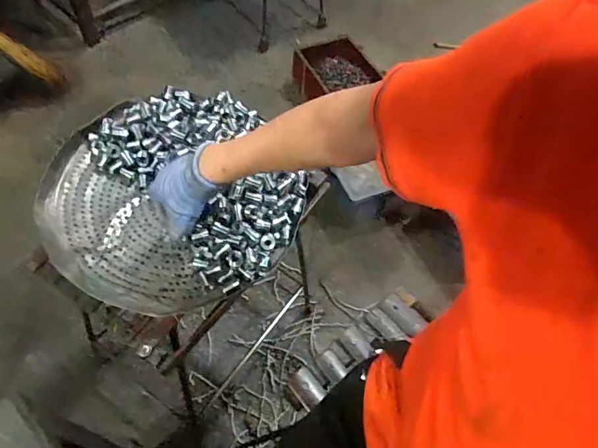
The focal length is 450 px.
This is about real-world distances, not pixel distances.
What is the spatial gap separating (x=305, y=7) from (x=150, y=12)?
684 millimetres

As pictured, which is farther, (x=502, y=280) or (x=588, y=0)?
(x=502, y=280)

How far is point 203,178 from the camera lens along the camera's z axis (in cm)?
49.9

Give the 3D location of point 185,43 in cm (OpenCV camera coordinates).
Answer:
(-48.6, -77.3, 193.4)

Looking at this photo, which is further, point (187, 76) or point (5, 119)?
point (187, 76)

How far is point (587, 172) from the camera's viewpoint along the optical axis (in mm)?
184

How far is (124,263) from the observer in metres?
0.642

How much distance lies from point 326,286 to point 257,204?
0.768 metres

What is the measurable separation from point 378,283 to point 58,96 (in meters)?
1.312

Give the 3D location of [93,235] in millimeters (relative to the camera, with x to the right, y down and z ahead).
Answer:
(-301, 17, 664)

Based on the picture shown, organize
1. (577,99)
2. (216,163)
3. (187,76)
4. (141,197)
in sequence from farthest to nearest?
1. (187,76)
2. (141,197)
3. (216,163)
4. (577,99)

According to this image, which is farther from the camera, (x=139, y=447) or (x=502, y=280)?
(x=139, y=447)

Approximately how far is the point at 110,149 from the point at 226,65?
1.203 m

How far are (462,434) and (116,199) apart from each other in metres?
0.588

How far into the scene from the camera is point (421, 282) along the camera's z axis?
4.684 ft

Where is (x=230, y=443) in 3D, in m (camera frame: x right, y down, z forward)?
(-0.174, 0.556, 1.145)

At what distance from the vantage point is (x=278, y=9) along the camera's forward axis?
80.82 inches

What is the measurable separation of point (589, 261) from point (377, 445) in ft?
1.149

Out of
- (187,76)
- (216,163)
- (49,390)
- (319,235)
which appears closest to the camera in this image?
(216,163)

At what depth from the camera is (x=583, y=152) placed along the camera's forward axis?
18.4 cm

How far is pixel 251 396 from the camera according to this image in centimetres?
119.2

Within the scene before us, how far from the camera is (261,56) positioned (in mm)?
1963

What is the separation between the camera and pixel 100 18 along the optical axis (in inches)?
73.23
